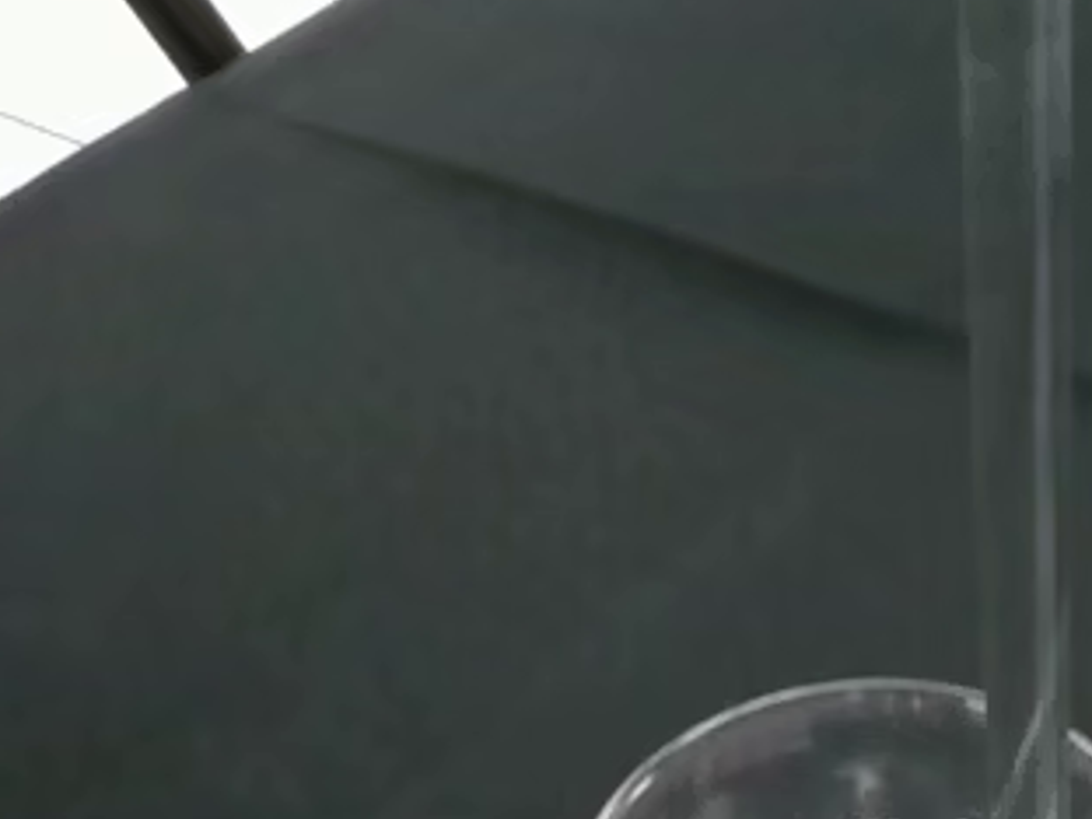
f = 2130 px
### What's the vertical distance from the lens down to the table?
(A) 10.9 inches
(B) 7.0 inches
A

